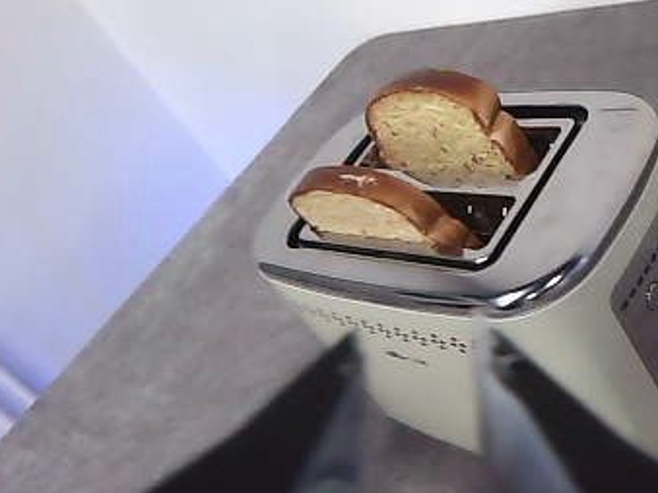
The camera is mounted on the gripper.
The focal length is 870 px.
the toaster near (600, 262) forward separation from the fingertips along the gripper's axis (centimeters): 24.0
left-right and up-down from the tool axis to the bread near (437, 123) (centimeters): 0.8 right / 7.3 down
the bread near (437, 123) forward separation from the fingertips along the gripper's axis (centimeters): 35.4
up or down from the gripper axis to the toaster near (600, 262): down
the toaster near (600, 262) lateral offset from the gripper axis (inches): 3.2 right
